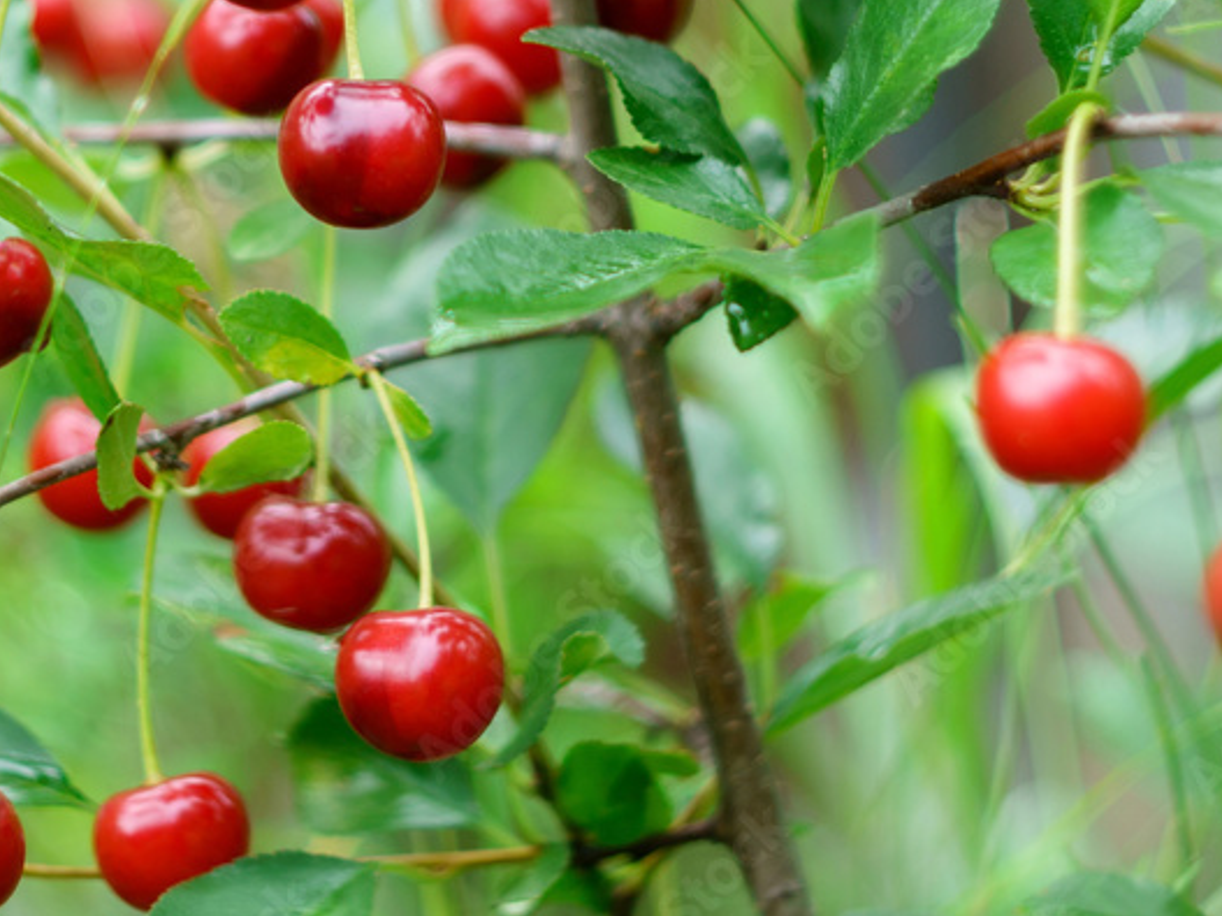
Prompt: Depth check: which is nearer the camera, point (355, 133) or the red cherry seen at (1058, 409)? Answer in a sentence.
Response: Of point (355, 133) and the red cherry seen at (1058, 409), the lower depth value goes to the red cherry seen at (1058, 409).

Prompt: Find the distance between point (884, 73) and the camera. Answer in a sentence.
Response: From where the picture was taken, point (884, 73) is about 32.7cm away.

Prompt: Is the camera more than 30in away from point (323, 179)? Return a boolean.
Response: false

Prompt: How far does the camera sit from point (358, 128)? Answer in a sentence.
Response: Point (358, 128) lies at roughly 33.1cm from the camera.

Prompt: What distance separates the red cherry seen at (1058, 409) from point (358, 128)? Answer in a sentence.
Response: The actual distance between the red cherry seen at (1058, 409) and point (358, 128) is close to 11.0cm.

